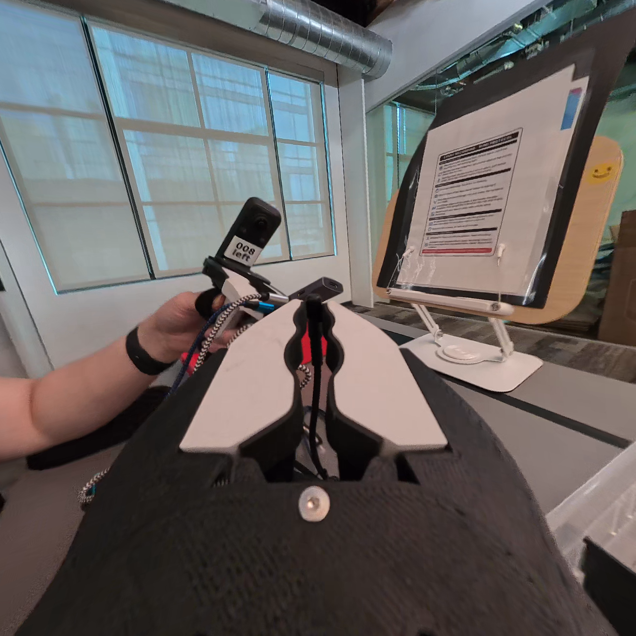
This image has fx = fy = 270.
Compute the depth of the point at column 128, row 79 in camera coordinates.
227.7 centimeters.

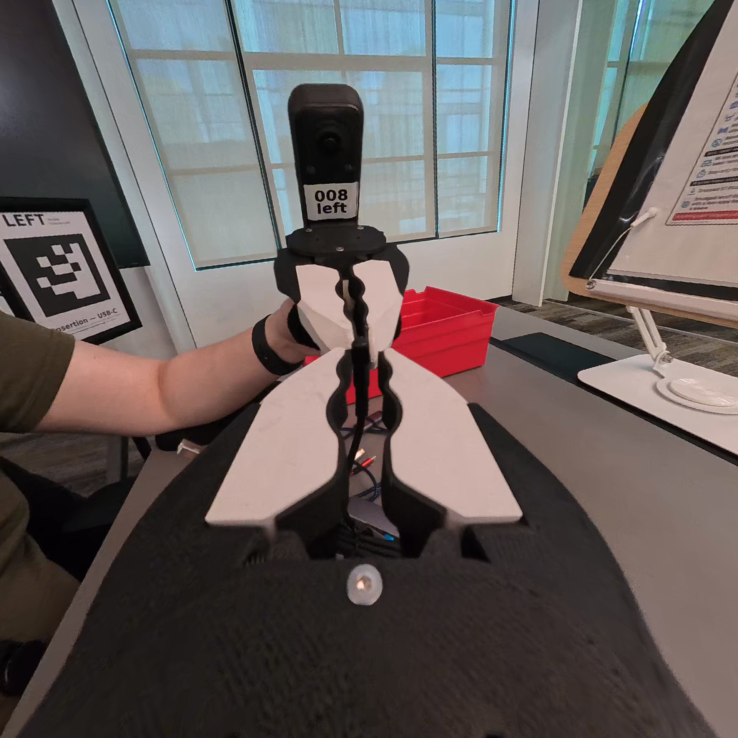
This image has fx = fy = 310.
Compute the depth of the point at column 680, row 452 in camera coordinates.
31.0 centimeters.

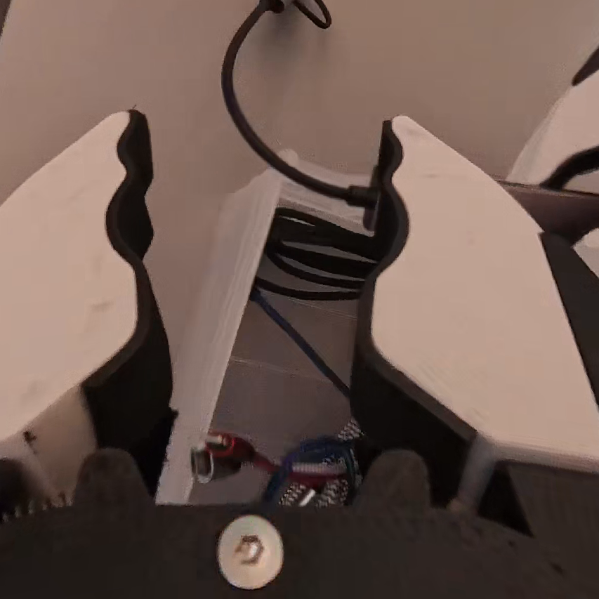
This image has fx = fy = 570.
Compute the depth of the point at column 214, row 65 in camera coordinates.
26.4 centimeters.

